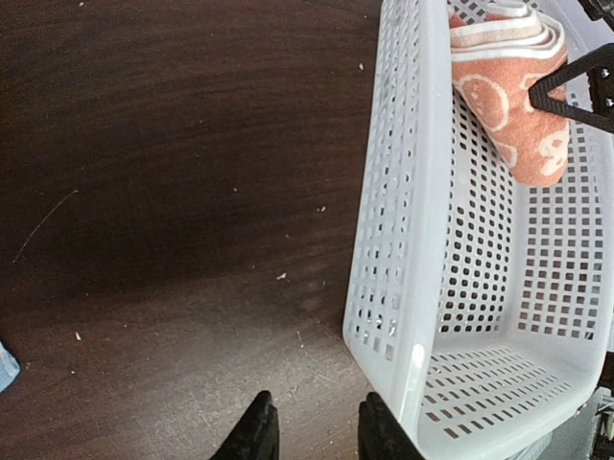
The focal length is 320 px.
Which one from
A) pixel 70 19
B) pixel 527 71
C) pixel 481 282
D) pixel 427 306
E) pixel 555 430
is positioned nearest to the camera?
pixel 427 306

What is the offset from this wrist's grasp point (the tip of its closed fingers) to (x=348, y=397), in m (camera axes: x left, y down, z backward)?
(-0.022, 0.055, -0.110)

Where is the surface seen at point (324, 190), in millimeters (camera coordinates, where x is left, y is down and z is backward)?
(-6, -31, -198)

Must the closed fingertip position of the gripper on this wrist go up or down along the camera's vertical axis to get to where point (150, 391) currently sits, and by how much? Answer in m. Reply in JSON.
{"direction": "down", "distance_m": 0.031}

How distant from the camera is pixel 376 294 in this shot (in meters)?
0.146

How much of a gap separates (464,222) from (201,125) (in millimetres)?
207

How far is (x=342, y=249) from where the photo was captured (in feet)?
0.664

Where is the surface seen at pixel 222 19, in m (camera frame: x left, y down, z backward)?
(0.060, -0.142, -0.170)

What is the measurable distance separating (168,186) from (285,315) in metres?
0.099

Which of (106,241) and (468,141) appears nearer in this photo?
(106,241)

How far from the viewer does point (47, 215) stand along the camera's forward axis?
0.425 feet

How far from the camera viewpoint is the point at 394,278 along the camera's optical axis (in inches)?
5.07

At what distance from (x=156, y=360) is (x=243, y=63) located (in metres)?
0.181

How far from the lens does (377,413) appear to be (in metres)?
0.077

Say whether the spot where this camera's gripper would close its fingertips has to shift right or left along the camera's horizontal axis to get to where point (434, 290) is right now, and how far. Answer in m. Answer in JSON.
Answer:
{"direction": "right", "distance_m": 0.035}

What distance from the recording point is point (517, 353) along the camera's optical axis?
0.239m

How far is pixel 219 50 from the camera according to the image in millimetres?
170

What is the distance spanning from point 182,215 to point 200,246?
2.0 centimetres

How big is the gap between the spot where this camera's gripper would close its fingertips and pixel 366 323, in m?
0.065

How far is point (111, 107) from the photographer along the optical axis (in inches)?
5.67

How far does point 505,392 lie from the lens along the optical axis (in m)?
0.169

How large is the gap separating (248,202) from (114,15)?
152 millimetres

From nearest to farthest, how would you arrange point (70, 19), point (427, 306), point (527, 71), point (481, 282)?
point (427, 306) < point (70, 19) < point (527, 71) < point (481, 282)

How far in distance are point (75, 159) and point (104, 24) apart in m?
0.089

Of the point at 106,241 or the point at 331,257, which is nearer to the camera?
the point at 106,241

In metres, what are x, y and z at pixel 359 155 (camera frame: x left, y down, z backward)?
(-0.029, -0.056, -0.209)

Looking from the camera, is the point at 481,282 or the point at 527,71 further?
the point at 481,282
